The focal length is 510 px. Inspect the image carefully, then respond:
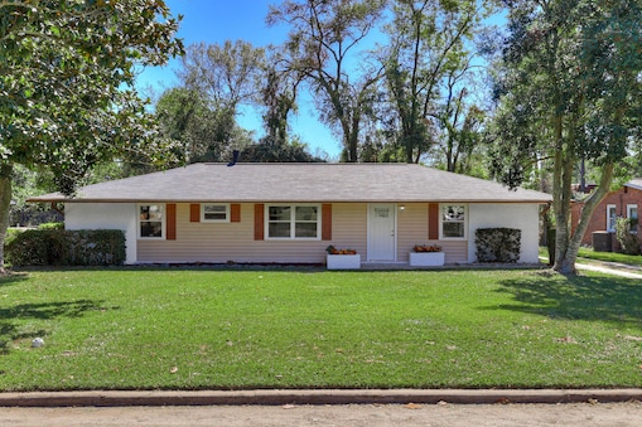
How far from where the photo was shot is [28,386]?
5218mm

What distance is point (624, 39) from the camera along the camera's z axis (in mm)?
10377

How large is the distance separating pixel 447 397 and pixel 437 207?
13117 mm

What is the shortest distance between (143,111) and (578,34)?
10155 mm

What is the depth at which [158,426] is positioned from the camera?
4.45 m

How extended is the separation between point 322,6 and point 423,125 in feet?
34.2

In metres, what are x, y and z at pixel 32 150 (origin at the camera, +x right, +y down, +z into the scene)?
(-4.82, -1.05, 8.63)

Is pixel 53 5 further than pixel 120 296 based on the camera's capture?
No

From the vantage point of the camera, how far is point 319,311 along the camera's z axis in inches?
335

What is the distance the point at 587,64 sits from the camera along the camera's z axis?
11.3m

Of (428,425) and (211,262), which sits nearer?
(428,425)

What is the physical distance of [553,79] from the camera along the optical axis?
12798 mm

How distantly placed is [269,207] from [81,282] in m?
6.99

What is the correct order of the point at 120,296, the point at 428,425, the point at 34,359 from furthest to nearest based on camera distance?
the point at 120,296 → the point at 34,359 → the point at 428,425

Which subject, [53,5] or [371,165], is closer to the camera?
[53,5]

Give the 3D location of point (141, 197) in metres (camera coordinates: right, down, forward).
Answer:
(-5.95, -0.54, 17.06)

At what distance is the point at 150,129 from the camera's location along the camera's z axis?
32.8 ft

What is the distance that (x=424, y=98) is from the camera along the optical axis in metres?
33.5

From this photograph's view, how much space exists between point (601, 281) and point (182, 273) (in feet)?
37.4

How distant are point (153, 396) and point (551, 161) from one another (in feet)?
58.2

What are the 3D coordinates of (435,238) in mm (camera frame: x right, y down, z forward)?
(4023, 889, 17633)

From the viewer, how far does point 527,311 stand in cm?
866

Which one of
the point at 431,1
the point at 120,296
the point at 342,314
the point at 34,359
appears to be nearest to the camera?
the point at 34,359
